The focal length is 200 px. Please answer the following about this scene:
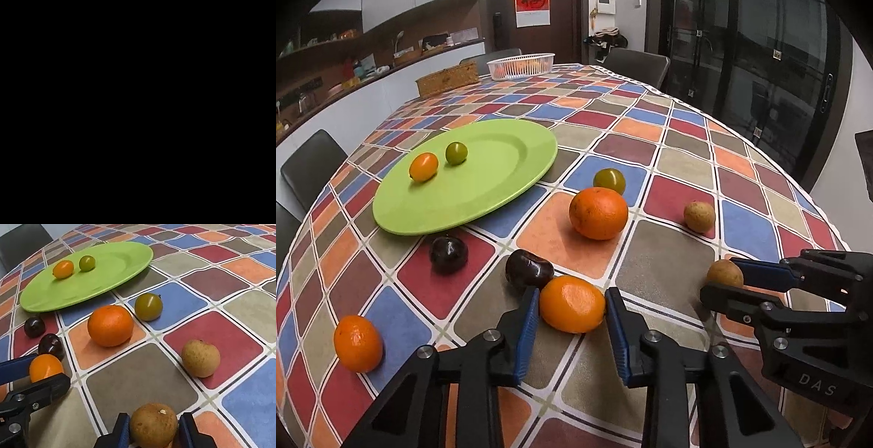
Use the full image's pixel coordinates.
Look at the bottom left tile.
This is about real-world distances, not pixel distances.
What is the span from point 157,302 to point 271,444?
153 mm

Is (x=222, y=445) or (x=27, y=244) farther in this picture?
(x=27, y=244)

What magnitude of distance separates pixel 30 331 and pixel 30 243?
1100mm

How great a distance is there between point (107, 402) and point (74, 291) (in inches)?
7.45

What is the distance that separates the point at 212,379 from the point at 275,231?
21.16 inches

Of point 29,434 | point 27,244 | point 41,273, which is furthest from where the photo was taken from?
point 27,244

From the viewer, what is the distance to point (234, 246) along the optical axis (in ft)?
1.074

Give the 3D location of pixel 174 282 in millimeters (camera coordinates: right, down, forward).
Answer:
(45, -69, 249)

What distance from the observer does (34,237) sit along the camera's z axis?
1.022 metres

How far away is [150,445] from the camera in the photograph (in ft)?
0.334

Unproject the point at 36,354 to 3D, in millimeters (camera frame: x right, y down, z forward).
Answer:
(-93, 14, 168)

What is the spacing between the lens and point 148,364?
16.2 centimetres

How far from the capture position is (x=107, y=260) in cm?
33.9

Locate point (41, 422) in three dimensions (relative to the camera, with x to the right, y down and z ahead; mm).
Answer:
(-81, 67, 140)

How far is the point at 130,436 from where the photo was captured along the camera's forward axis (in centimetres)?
11.9

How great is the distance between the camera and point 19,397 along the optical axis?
0.107 m

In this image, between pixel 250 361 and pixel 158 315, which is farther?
pixel 158 315

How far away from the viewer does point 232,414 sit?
0.384ft

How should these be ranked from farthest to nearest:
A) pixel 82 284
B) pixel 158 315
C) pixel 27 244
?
pixel 27 244 → pixel 82 284 → pixel 158 315

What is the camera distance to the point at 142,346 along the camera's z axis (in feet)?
0.583

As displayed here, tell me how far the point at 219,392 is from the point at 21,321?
10.87 inches

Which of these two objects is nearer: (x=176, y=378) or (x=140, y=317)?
(x=176, y=378)

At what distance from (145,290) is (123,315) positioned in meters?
0.088
